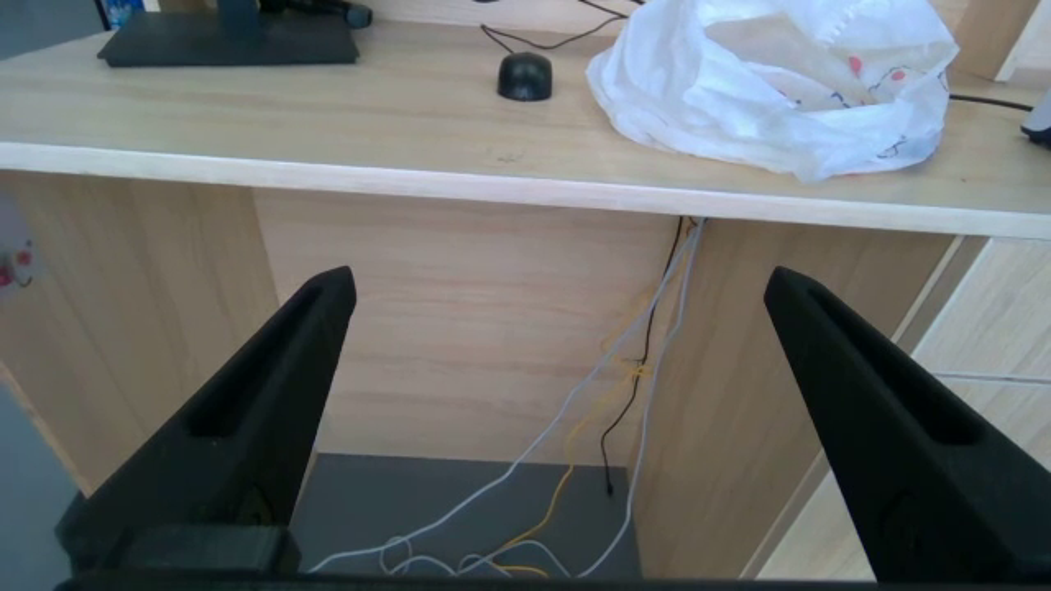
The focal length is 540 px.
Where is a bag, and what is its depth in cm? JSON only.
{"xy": [818, 96], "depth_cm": 50.1}
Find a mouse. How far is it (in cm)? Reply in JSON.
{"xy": [527, 79], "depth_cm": 48.8}
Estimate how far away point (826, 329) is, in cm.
10.8
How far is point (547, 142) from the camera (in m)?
0.416
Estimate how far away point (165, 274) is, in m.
0.680
